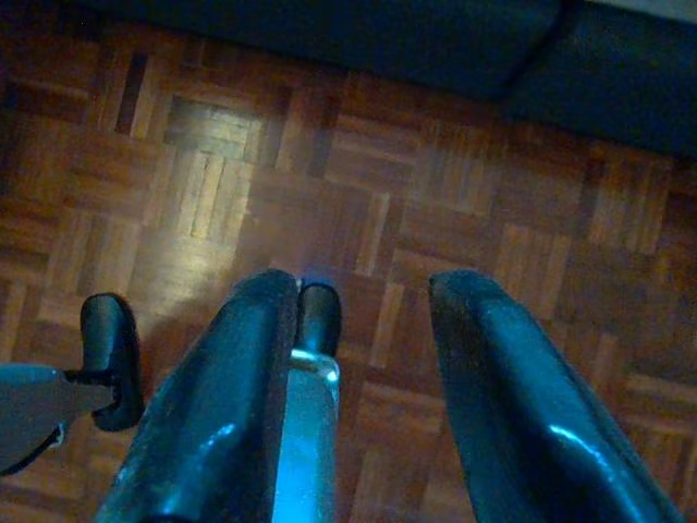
(1) Find the depth of the point at (440, 286).
Solution: It's about 0.096 m away.
(2) What's the z-distance of the point at (66, 96) from the camera?
Solution: It's 0.665 m away.
(3) Give me the depth of the point at (647, 177).
Solution: Somewhere near 0.674 m.
(4) What distance separates the point at (604, 396) from the camera?
Solution: I'd say 0.696 m.
(5) From the camera, how far is the point at (475, 111)?
Solution: The camera is 0.664 m from the point at (475, 111).
(6) What is the depth value of the point at (512, 118)?
Solution: Looks like 0.668 m.
(7) Camera distance of the point at (357, 195)?
Solution: About 0.672 m from the camera.
